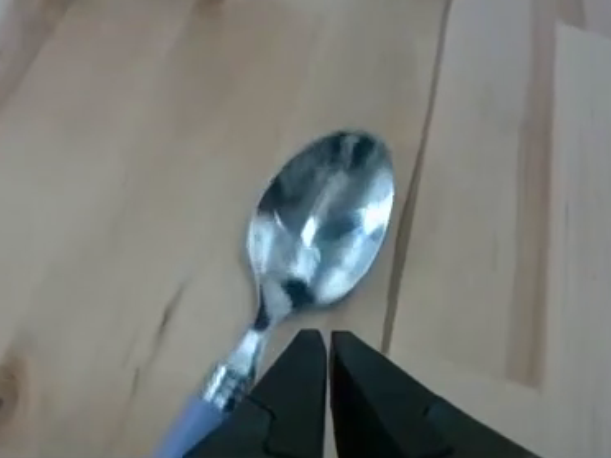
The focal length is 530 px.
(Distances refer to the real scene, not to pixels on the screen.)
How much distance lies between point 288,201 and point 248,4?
0.086 meters

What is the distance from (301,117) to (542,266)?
0.283ft

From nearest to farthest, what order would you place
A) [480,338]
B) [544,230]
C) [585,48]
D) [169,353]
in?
[169,353] → [480,338] → [544,230] → [585,48]

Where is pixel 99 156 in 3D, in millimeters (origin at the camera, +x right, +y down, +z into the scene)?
(-57, -20, 145)

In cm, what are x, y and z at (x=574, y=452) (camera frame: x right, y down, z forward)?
(6.9, 5.8, 13.7)

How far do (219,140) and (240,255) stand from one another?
3.8cm

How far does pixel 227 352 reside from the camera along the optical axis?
128 mm

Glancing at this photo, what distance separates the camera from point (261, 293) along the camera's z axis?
0.440 ft

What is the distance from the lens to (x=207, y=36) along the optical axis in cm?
17.6

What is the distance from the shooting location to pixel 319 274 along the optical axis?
0.136m

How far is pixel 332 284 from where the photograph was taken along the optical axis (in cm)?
13.7

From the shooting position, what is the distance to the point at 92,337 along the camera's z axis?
0.122m

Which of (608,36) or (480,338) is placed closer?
(480,338)

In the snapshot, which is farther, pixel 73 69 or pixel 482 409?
pixel 73 69

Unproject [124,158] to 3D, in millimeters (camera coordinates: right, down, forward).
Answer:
(-51, -20, 147)

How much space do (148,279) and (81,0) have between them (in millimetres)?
100

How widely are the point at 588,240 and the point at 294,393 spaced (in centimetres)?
13.4

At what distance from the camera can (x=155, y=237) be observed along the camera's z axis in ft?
0.453

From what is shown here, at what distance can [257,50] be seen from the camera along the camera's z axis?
6.99 inches

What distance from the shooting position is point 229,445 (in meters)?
0.059

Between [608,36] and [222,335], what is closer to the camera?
[222,335]

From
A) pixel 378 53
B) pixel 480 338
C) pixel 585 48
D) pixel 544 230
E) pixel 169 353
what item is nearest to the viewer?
pixel 169 353
